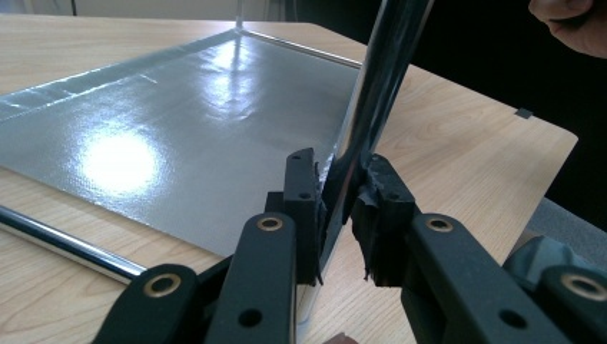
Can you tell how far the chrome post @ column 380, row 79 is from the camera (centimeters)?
7.8
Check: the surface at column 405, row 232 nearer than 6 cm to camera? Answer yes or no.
No.
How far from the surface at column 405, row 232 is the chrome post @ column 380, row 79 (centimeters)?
3.9
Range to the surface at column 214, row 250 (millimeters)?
177
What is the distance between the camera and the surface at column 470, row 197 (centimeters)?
27.6
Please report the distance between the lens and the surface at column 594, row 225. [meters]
1.146
